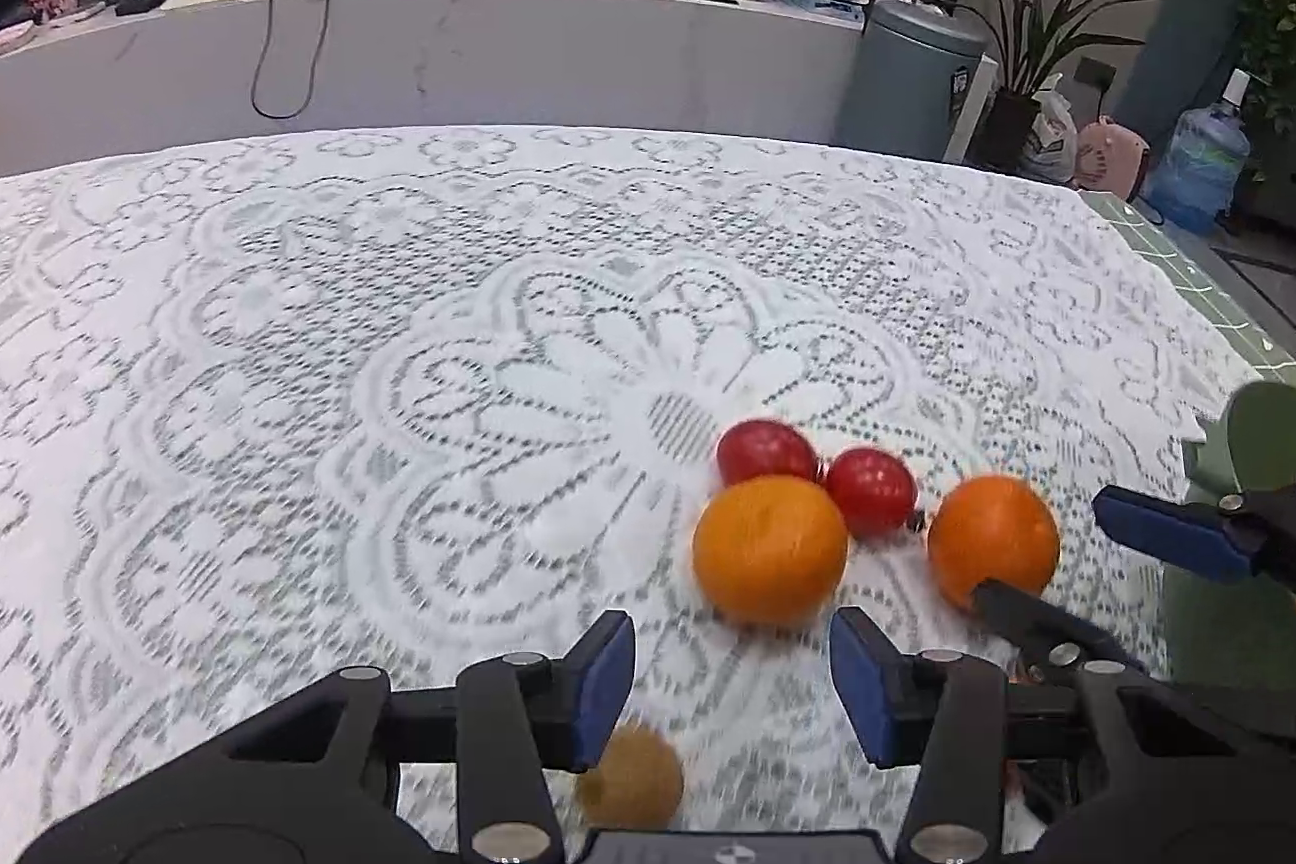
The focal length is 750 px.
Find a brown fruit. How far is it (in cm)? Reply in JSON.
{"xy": [637, 780], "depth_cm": 16.1}
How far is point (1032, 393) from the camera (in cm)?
35.2
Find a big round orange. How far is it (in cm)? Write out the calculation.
Position in the image: (770, 546)
Edge pixels: (692, 552), (847, 552)
Size in the image = 847 − 692 = 155 px
Actual size ≈ 4.5 cm
Depth = focal length × actual size / size in the image = 750 × 4.5 / 155 = 21.8 cm
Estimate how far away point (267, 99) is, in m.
1.135
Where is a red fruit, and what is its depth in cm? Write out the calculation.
Position in the image: (870, 487)
Edge pixels: (850, 449), (895, 529)
Size in the image = √((895 − 850)² + (529 − 449)²) = 92 px
Actual size ≈ 3.2 cm
Depth = focal length × actual size / size in the image = 750 × 3.2 / 92 = 26.1 cm
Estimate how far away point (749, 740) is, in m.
0.197
